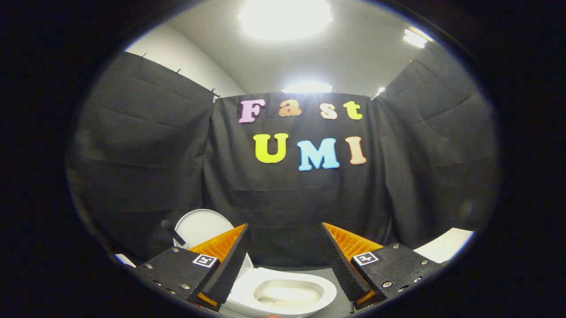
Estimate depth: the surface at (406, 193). around 81 cm
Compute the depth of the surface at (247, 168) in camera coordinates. around 132 cm
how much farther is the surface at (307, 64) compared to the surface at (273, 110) around 70 cm
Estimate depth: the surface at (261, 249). around 112 cm
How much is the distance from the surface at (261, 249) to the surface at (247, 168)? around 90 cm
